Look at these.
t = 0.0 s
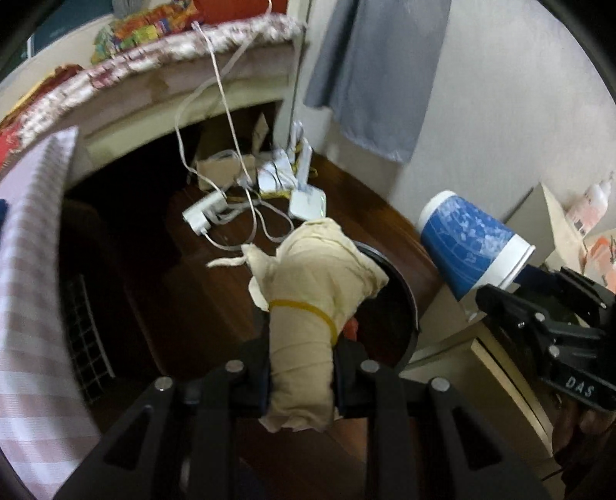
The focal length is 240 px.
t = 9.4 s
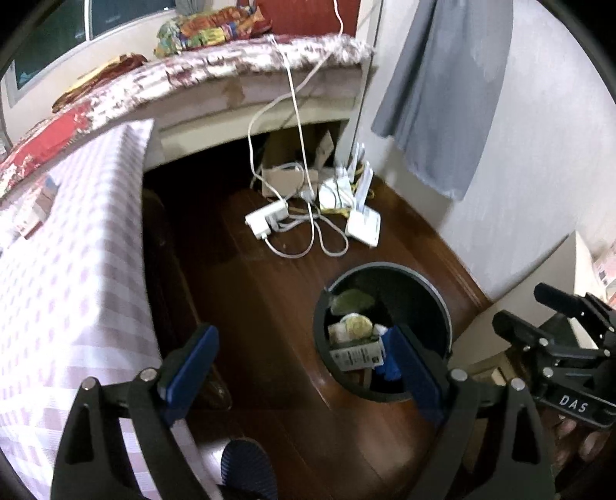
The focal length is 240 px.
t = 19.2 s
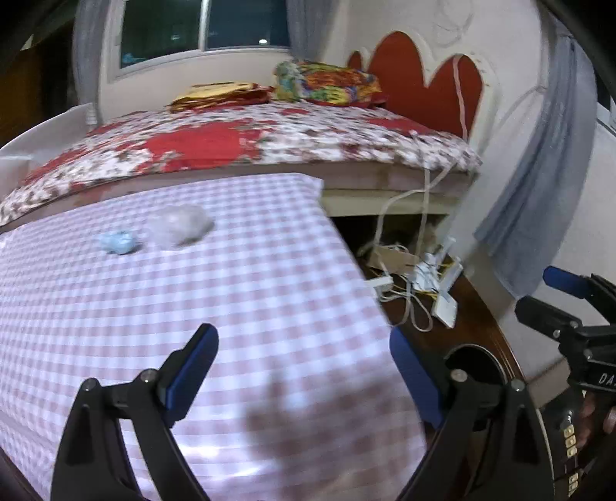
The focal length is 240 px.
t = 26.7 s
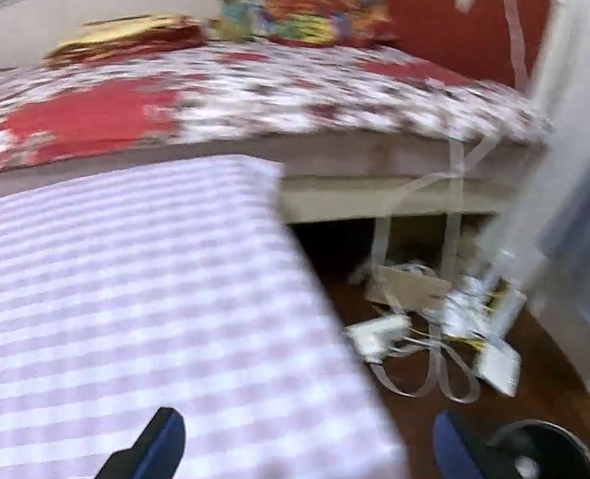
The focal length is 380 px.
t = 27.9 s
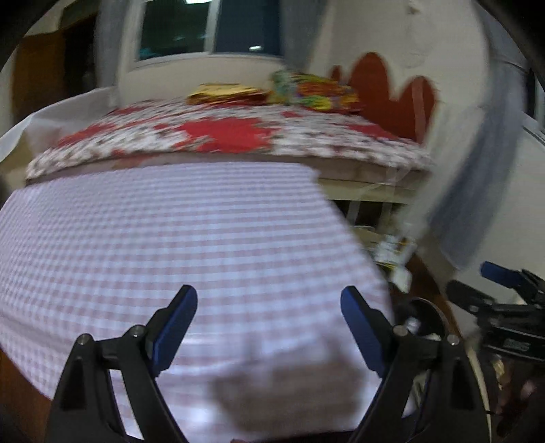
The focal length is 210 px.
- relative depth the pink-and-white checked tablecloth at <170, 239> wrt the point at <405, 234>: -66.0 cm
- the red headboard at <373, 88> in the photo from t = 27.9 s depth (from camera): 103.5 cm
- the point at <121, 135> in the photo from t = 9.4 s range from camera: 29.2 cm
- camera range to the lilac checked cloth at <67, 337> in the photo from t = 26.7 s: 26.3 cm
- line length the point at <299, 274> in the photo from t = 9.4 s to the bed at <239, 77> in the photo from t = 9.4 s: 55.4 cm
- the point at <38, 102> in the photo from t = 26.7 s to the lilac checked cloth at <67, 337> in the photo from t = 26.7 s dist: 56.1 cm
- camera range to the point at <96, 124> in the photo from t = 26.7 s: 50.4 cm
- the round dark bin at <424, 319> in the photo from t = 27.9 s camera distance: 52.3 cm
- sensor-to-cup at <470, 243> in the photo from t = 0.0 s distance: 12.5 cm
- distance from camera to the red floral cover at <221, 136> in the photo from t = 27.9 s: 59.7 cm
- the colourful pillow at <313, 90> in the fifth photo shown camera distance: 119.4 cm
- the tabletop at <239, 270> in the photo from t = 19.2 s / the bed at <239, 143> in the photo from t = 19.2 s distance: 35.8 cm
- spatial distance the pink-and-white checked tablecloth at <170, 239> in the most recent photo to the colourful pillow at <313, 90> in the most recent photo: 140.2 cm
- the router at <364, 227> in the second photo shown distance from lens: 72.2 cm
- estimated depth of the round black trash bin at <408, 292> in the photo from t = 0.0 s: 33.8 cm
